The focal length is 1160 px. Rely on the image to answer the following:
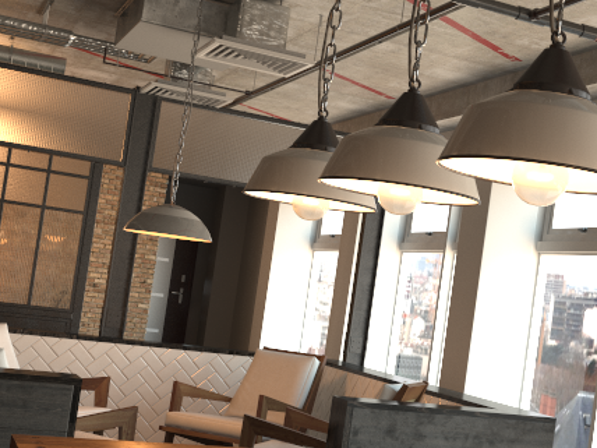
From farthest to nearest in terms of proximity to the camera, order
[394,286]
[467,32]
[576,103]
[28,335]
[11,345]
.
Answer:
[394,286]
[28,335]
[11,345]
[467,32]
[576,103]

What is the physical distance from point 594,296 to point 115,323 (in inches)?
153

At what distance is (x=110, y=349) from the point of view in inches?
348

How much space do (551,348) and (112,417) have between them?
3311 millimetres

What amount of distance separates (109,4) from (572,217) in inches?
137

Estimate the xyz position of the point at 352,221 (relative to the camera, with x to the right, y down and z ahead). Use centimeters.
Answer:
(52, -3, 1118)

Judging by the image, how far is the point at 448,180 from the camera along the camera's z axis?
247 centimetres

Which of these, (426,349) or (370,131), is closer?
(370,131)

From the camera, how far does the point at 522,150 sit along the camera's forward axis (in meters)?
1.82

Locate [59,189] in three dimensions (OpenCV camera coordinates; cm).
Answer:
(-192, -28, 1057)

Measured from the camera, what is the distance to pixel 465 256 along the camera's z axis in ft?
28.2

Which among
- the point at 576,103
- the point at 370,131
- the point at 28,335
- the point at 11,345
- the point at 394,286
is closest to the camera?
the point at 576,103

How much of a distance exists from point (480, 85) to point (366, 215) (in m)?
1.77

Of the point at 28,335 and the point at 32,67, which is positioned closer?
the point at 28,335

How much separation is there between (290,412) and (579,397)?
2.00m

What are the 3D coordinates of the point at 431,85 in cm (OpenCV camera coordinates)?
(107, -111, 940)

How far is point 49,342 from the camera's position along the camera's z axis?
344 inches

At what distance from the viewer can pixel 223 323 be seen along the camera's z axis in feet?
53.7

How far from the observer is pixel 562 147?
1.81m

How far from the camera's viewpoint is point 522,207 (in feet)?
27.6

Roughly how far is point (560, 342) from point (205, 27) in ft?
10.3

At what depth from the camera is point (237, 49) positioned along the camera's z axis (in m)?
7.31

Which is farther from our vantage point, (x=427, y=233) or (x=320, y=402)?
(x=427, y=233)
